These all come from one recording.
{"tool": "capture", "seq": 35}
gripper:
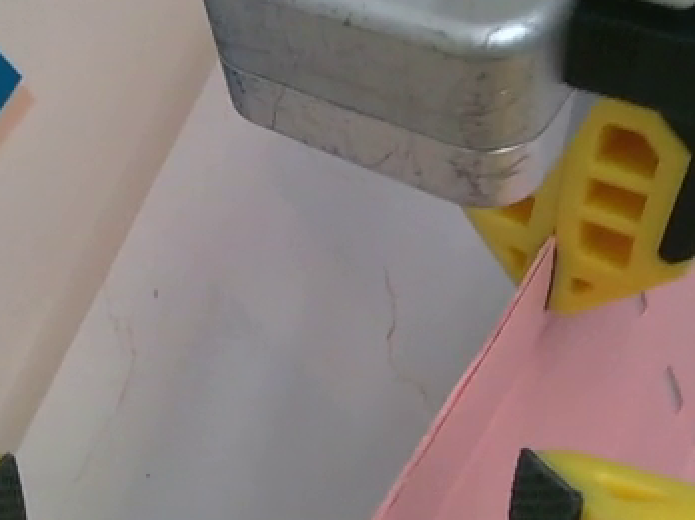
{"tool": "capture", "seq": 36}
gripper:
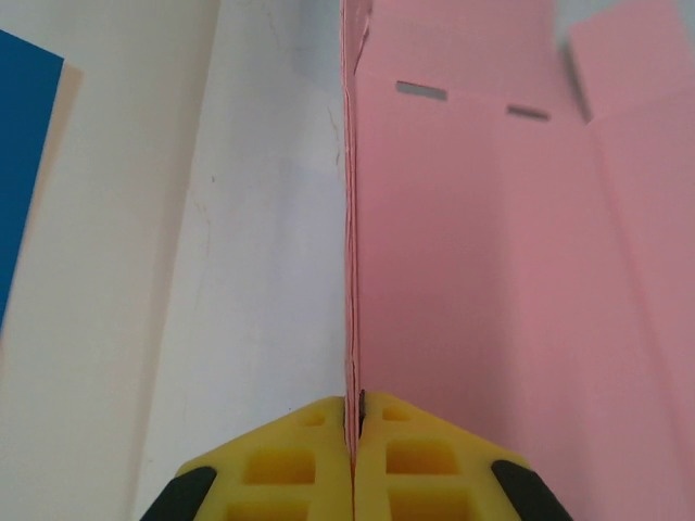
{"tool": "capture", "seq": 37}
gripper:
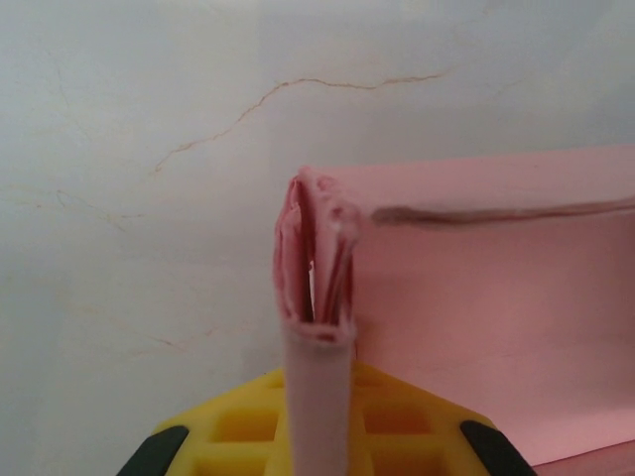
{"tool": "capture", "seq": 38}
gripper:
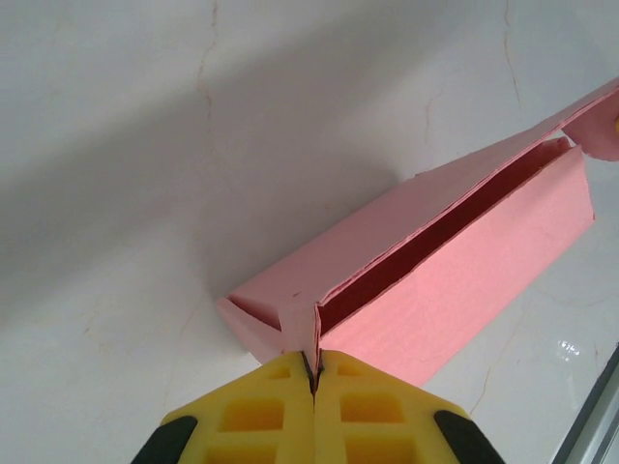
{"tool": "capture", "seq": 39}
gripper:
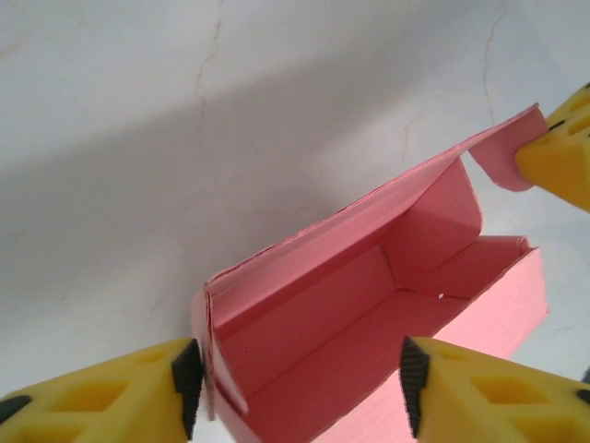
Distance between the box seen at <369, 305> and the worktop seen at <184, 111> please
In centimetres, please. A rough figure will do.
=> Approximately 18 centimeters
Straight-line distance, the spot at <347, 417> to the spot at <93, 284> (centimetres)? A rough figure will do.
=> Approximately 15 centimeters
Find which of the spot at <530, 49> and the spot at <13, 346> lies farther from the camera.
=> The spot at <530, 49>
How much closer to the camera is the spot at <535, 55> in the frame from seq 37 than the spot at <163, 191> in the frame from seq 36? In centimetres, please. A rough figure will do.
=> 26 centimeters
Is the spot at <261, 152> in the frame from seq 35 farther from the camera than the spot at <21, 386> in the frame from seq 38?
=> Yes
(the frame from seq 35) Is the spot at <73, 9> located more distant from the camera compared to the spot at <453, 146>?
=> Yes
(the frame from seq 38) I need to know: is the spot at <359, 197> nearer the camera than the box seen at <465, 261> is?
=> No
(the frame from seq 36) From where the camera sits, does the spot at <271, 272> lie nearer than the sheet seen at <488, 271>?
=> No
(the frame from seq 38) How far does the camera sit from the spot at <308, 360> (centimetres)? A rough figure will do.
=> Approximately 8 centimeters
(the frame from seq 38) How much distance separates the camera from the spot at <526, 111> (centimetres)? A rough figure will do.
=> Approximately 33 centimeters
